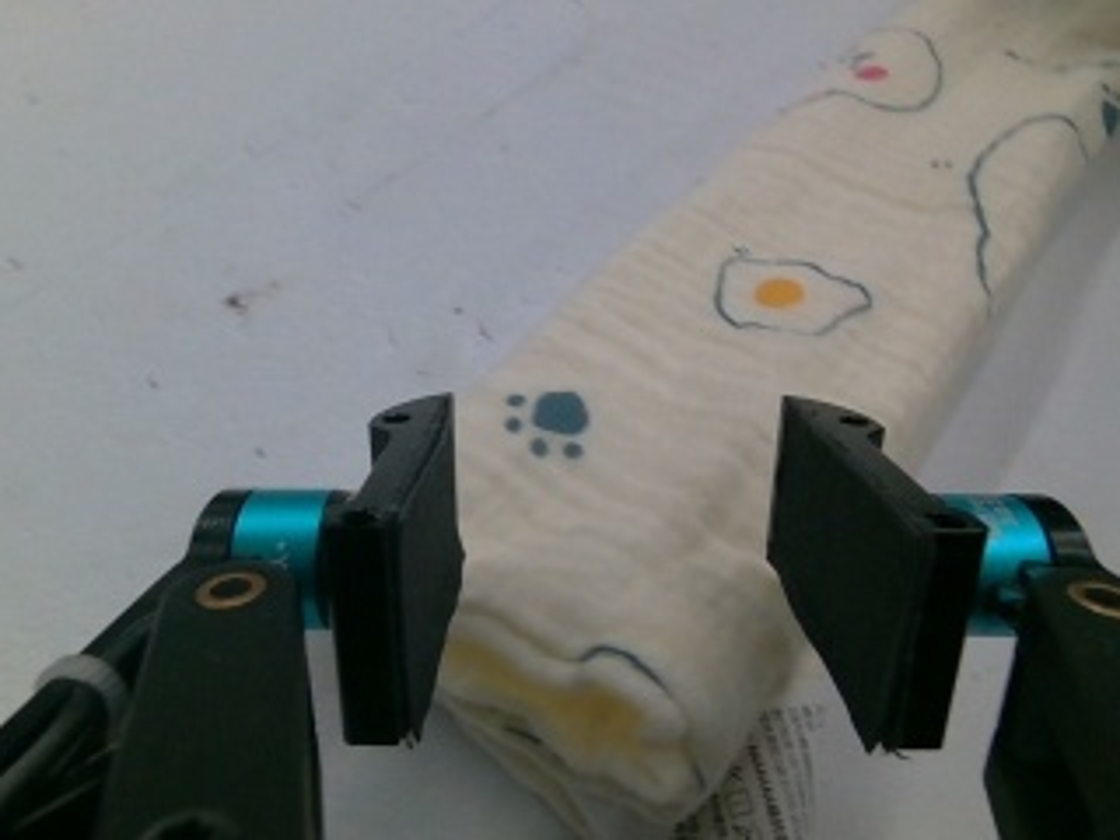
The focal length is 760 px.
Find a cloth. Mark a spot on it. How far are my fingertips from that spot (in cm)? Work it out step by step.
Where the fingertips would meet: pixel (607, 470), depth ≈ 11.4 cm
Cloth: pixel (817, 285), depth ≈ 15.6 cm
Forward = object depth − fingertip depth = 15.6 − 11.4 = 4.2 cm
Right of the fingertips ≈ 4.7 cm
Down from the fingertips ≈ -3.5 cm
Total distance = √(forward² + right² + down²) = √(4.2² + 4.7² + (-3.5)²) = 7.2 cm
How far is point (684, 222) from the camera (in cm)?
16.8
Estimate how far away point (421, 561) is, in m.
0.08
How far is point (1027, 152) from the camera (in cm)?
18.1
